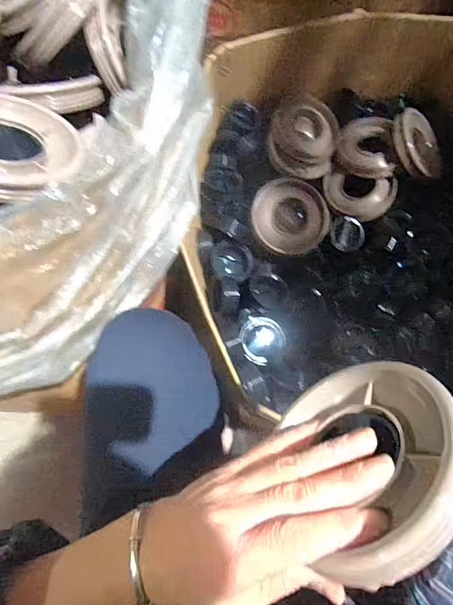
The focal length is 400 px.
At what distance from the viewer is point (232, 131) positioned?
0.756 metres

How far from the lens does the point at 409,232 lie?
702mm

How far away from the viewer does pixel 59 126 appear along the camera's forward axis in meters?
0.374

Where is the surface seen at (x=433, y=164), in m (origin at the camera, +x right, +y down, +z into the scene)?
(0.381, -0.254, 0.734)

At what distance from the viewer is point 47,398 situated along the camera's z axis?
2.085 feet

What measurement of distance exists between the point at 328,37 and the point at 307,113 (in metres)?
0.121

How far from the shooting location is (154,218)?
1.477 feet

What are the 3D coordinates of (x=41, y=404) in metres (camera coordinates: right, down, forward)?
(-0.293, 0.162, 0.631)

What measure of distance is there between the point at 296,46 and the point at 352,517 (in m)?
0.743

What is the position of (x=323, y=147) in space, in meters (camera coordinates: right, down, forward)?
(0.183, -0.294, 0.753)

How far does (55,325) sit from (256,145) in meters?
0.525

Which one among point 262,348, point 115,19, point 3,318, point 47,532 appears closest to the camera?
point 47,532

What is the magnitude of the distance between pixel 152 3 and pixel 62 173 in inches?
6.73

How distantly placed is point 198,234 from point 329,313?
0.845ft

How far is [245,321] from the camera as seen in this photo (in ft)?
2.061

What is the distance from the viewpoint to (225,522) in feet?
0.690

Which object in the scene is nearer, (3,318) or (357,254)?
(3,318)

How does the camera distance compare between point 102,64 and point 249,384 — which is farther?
point 249,384

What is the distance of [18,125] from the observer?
354 millimetres

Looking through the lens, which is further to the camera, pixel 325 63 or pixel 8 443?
pixel 8 443

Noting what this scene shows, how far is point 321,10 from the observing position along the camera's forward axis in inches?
28.08

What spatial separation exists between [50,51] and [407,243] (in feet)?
1.945

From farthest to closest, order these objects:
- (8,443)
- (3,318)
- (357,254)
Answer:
(8,443), (357,254), (3,318)
